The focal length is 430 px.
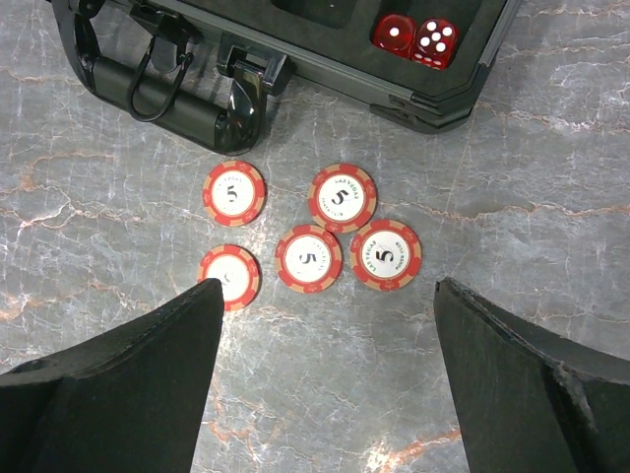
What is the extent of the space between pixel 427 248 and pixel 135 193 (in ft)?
0.61

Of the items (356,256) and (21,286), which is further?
(21,286)

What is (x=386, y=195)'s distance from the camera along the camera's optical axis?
0.791 feet

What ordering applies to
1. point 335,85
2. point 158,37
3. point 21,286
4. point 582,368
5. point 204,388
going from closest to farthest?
point 582,368
point 204,388
point 335,85
point 158,37
point 21,286

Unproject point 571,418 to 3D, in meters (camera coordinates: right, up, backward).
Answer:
(0.039, -0.028, -0.063)

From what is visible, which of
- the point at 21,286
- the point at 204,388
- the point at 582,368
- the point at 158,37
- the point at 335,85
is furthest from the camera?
the point at 21,286

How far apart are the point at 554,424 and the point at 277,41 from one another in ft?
0.62

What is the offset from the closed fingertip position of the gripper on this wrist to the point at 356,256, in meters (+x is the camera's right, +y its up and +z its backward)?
(0.019, 0.006, -0.093)

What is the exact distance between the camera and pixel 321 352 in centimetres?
24.6

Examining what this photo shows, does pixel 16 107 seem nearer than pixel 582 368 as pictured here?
No

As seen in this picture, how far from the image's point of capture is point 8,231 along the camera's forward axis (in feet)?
0.97

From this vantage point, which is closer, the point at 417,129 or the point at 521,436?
the point at 521,436

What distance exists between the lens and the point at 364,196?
24.1cm

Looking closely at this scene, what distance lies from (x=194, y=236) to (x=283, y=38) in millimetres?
128

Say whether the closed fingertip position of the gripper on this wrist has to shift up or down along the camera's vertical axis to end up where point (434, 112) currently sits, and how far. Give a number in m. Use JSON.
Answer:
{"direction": "up", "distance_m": 0.072}

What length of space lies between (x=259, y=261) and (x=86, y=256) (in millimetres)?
119

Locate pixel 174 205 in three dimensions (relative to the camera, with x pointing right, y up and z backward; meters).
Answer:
(-0.087, 0.019, -0.269)

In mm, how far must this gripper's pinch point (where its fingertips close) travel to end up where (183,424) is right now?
63

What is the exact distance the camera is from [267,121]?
25.8 centimetres

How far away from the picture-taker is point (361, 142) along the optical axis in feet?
0.80

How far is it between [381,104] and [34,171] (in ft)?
0.78

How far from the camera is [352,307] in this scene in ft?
0.80

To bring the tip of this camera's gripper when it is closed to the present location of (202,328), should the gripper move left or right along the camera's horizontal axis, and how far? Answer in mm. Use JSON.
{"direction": "left", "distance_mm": 37}

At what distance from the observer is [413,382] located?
235 millimetres

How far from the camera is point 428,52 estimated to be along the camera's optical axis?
0.635 ft

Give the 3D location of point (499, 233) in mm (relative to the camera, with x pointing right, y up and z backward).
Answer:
(101, 2, -227)
